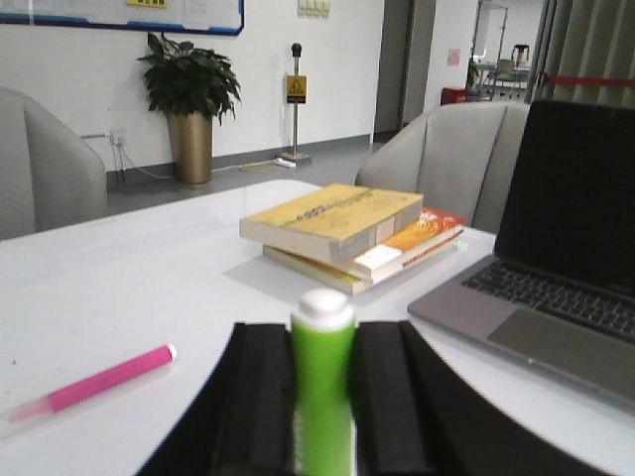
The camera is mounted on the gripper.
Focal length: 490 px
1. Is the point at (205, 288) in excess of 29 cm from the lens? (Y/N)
Y
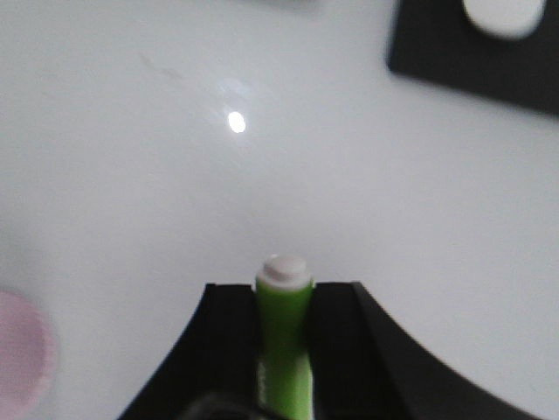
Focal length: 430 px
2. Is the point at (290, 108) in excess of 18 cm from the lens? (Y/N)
Y
